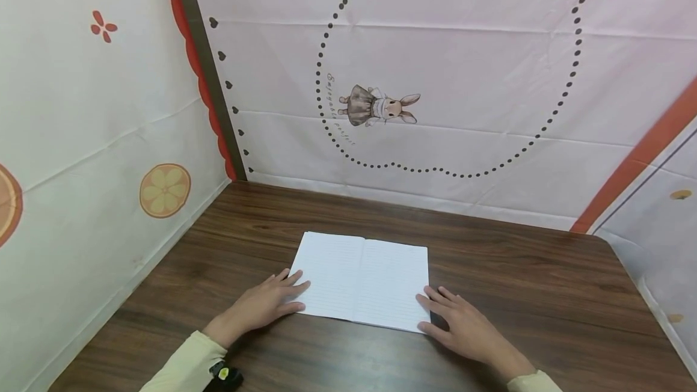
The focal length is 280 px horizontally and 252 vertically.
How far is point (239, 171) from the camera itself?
806 millimetres

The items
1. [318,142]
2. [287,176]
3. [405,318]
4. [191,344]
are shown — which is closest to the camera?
[191,344]

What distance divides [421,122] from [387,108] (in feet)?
0.271

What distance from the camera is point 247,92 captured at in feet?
2.085

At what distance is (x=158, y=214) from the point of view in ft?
1.933

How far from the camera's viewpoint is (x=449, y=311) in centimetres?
48.5

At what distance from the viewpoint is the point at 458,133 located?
0.629m

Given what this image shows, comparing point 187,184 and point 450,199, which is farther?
point 450,199

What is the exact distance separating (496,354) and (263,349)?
36.2 cm

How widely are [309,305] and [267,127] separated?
463 mm

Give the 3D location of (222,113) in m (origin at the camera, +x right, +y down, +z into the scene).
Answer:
(-0.304, -0.219, 0.684)

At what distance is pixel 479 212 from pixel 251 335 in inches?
23.52

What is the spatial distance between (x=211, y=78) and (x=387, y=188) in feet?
1.627

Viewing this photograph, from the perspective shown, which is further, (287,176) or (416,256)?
(287,176)

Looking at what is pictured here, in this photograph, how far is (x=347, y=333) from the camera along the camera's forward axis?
498 millimetres

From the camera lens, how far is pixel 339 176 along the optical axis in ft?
2.477

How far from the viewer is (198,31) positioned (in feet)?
1.846

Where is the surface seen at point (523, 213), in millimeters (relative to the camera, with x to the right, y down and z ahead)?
(428, 47, 703)

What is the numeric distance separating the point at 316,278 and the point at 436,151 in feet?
1.360

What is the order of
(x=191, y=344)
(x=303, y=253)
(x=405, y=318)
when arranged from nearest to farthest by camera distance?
(x=191, y=344)
(x=405, y=318)
(x=303, y=253)

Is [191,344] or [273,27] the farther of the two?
[273,27]

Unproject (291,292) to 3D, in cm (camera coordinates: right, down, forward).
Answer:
(-10.7, 20.2, 52.7)

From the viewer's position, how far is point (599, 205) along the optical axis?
65.9cm
